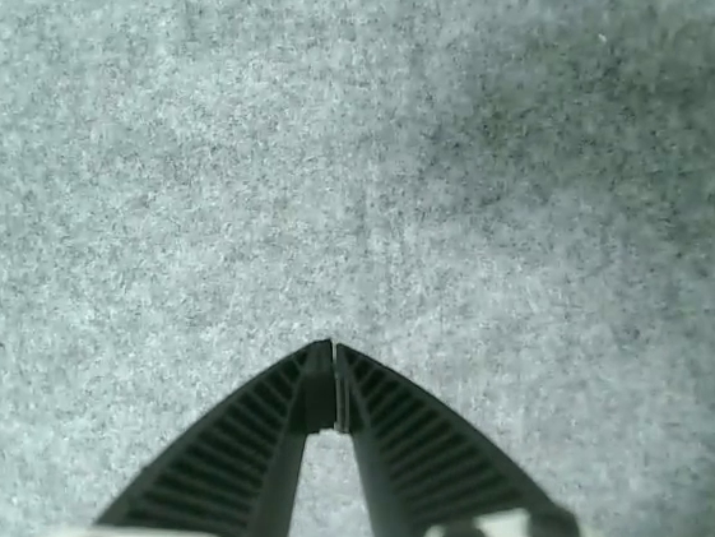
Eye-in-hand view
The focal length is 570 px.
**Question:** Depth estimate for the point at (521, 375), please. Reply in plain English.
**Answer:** The estimated depth of the point at (521, 375) from the camera is 20.0 cm.

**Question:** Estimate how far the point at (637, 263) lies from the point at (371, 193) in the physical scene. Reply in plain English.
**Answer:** Straight-line distance, the point at (371, 193) to the point at (637, 263): 9.1 cm.

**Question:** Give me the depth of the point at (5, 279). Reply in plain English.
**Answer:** The point at (5, 279) lies at roughly 22.3 cm from the camera.

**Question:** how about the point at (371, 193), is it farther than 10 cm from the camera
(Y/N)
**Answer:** Y

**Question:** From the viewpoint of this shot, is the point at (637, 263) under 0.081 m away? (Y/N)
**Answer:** N

